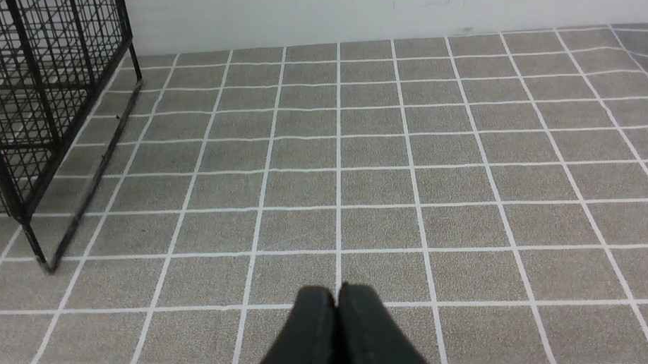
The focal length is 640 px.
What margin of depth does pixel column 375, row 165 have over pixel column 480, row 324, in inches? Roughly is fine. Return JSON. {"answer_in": 4}
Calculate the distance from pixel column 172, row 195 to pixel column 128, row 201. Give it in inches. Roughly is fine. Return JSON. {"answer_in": 1}
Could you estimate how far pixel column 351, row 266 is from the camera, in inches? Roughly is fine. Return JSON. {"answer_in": 13}
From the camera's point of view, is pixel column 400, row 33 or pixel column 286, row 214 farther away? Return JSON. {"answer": "pixel column 400, row 33"}
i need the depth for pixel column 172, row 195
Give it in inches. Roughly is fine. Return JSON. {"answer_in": 16}
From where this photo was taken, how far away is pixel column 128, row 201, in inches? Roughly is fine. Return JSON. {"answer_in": 16}
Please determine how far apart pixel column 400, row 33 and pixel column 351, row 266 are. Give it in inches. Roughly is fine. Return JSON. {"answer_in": 11}
